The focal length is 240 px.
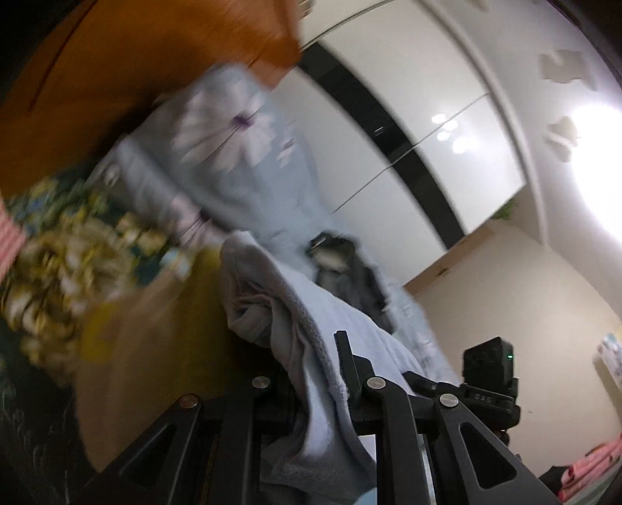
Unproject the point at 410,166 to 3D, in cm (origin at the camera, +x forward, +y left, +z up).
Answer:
(159.3, -72.6, 82.2)

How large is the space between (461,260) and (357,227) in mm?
2269

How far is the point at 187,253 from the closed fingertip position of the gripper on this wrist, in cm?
32.6

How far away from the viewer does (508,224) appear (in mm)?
2721

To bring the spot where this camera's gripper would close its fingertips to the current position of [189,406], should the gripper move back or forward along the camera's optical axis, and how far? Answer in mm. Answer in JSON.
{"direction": "back", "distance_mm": 66}

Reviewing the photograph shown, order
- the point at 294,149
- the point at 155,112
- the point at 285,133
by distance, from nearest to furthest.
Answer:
the point at 155,112, the point at 285,133, the point at 294,149

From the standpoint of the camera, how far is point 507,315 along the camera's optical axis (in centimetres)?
212.4

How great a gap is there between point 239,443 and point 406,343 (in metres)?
0.924

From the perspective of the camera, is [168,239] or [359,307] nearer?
[168,239]

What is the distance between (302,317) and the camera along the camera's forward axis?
3.44 inches

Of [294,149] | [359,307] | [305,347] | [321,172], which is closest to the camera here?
[305,347]

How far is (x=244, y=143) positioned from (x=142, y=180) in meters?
0.188

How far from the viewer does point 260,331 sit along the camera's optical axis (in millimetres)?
104

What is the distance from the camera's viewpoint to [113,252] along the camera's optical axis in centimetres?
24.5

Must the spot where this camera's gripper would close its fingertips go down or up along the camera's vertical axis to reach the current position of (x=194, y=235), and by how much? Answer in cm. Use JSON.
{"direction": "up", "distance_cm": 9.9}

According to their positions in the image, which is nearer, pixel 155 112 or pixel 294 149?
pixel 155 112

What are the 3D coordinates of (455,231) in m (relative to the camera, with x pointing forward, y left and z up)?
(1.909, -1.290, 0.390)

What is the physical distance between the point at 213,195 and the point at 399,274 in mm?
1996

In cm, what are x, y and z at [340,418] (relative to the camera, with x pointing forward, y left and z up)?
(7.0, -0.9, -4.9)

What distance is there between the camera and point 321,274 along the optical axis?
53.6cm

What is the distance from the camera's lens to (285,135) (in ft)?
2.159

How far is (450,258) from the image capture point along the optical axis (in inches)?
129.52

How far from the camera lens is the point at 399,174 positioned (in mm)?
1629

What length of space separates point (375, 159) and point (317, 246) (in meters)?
1.268

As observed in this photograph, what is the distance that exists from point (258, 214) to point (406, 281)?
2.003 meters

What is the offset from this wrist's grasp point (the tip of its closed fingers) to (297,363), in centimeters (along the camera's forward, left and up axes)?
(-4.8, 0.6, 0.2)

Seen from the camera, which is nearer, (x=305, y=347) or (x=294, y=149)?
(x=305, y=347)
